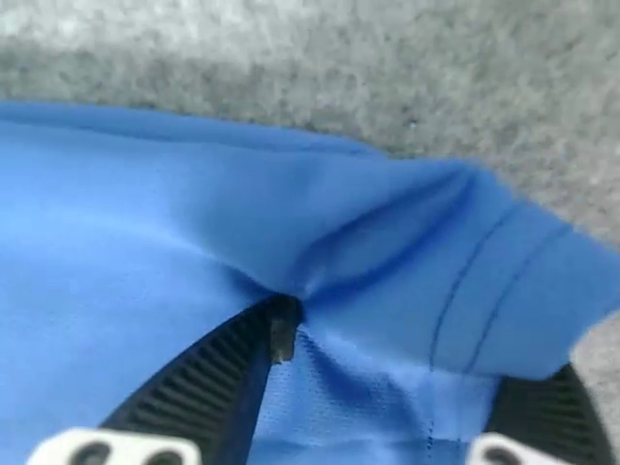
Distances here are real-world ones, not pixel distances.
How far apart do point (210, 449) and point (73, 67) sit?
7.4 cm

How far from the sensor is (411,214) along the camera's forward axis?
0.095 metres

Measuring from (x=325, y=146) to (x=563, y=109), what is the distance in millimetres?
47

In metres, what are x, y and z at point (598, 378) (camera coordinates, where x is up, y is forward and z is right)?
(-0.044, 0.132, 0.084)

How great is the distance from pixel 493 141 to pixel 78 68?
0.081m

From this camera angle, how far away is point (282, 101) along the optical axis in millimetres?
85

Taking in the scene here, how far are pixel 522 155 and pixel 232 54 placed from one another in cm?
6.2

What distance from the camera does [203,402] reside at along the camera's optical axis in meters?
0.088

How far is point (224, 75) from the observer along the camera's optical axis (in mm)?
82

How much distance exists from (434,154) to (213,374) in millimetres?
66

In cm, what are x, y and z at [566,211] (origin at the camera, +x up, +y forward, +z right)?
(0.5, 9.7, 5.5)

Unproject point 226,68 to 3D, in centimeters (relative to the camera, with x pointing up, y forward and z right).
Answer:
(3.1, 8.1, -1.7)

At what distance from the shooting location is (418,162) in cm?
9.0

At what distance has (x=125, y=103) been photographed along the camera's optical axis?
8.4 centimetres

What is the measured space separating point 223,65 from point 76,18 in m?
0.026

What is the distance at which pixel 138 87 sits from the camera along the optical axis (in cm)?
8.3

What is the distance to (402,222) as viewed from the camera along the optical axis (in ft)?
0.315

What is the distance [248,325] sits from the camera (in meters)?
0.110
